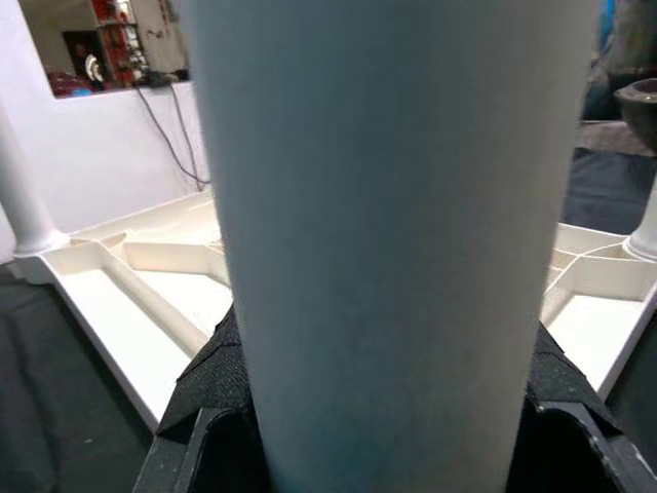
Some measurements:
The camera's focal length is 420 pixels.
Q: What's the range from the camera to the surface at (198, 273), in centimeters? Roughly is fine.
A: 37
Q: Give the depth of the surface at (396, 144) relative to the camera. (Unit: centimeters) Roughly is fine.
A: 4
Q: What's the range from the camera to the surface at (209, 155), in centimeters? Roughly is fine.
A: 5
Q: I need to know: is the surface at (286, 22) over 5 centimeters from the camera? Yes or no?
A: no
